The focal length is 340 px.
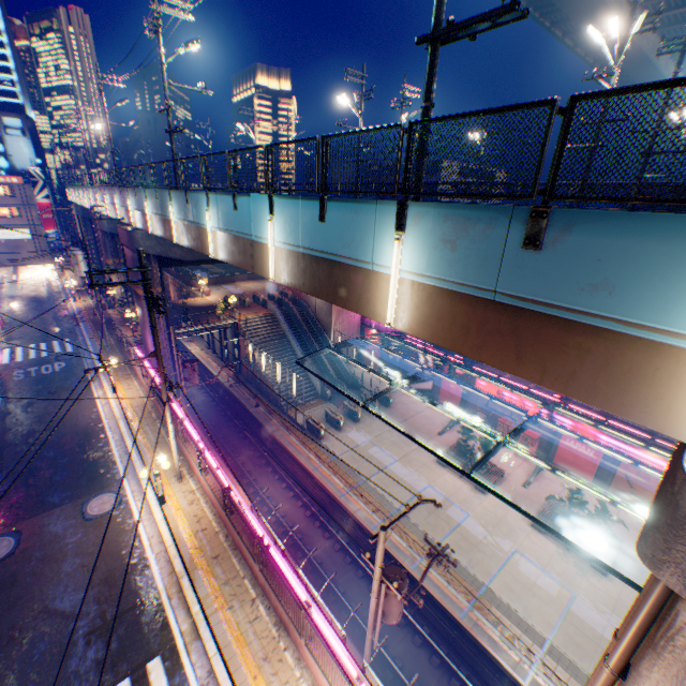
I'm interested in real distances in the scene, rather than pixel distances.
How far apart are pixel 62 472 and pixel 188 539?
7.78 meters

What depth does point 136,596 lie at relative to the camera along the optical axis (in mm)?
11000

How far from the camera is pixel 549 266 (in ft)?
15.8

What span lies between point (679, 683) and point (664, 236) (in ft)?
17.4

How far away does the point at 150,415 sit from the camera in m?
19.5

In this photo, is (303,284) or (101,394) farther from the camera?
(101,394)

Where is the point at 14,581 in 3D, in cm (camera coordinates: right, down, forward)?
(-1077, 782, 1124)

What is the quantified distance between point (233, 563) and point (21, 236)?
6741 cm

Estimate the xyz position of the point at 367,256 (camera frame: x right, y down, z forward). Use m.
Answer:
(0.53, -1.89, 7.52)

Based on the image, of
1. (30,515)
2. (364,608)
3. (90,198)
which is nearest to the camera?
(30,515)

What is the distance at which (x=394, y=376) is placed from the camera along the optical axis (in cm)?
3478

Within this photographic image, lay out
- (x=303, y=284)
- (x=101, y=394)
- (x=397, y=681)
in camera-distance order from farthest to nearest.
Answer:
(x=101, y=394)
(x=397, y=681)
(x=303, y=284)

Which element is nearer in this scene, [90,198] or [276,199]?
[276,199]

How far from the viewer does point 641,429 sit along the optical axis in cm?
2061

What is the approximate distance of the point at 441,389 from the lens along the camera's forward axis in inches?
1287

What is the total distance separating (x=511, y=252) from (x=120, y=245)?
39883 millimetres

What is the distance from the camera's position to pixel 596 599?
56.3 ft

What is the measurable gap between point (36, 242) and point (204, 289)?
1421 inches

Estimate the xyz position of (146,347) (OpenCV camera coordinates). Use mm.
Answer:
(-16262, 399, 28359)

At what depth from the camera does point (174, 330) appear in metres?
22.0

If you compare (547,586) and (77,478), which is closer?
(77,478)

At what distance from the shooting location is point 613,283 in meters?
4.30

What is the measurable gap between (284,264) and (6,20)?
99.1 metres
